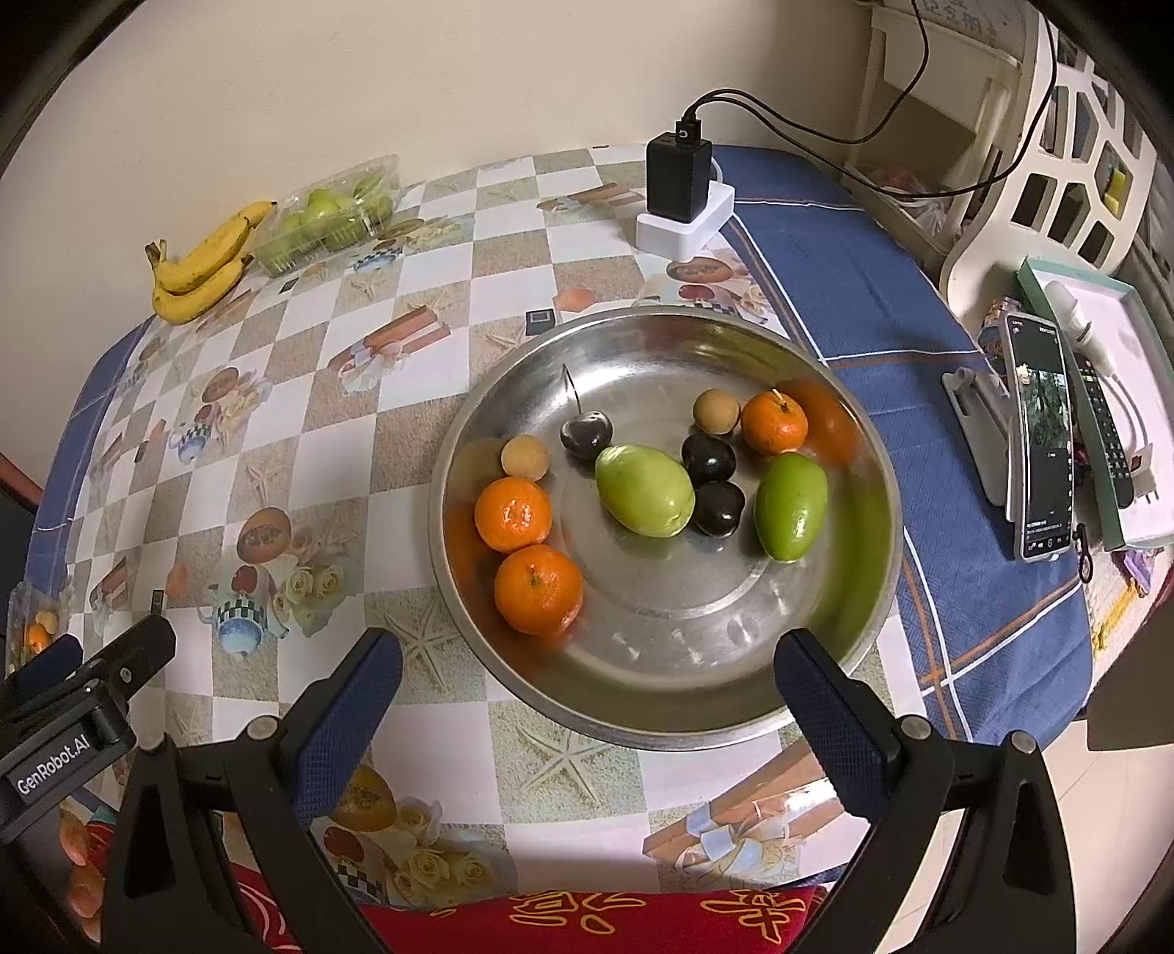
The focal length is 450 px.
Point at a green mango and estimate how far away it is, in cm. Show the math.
Location: (646, 488)
Edge pixels: (599, 491), (693, 491)
Span in the image = 693 - 599 = 94 px
True span ≈ 4.4 cm
Depth = focal length × true span / span in the image = 450 × 4.4 / 94 = 21.1 cm
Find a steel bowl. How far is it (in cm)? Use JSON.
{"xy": [666, 657], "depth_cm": 20.1}
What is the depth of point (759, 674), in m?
0.190
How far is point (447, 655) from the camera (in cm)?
20.9
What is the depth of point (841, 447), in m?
0.221
